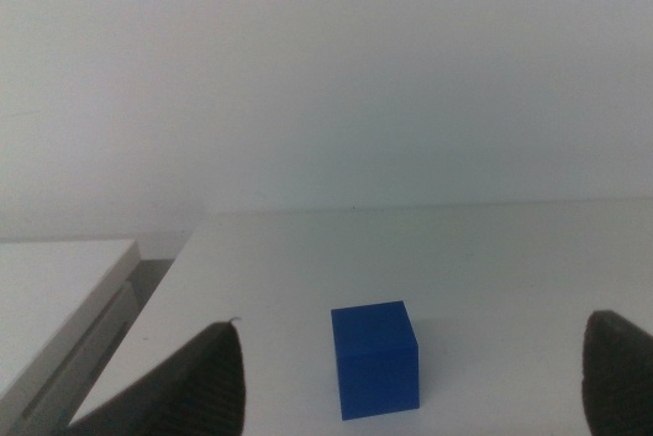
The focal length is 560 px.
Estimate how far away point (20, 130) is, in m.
0.583
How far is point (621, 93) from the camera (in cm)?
58.6
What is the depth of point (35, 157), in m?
0.597
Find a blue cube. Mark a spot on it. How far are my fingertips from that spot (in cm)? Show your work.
Where the fingertips would meet: pixel (412, 359), depth ≈ 11.9 cm
Blue cube: pixel (372, 326), depth ≈ 34.8 cm
Forward = object depth - fingertip depth = 34.8 - 11.9 = 22.9 cm
Right of the fingertips ≈ -1.8 cm
Down from the fingertips ≈ 3.9 cm
Total distance = √(forward² + right² + down²) = √(22.9² + (-1.8)² + 3.9²) = 23.3 cm
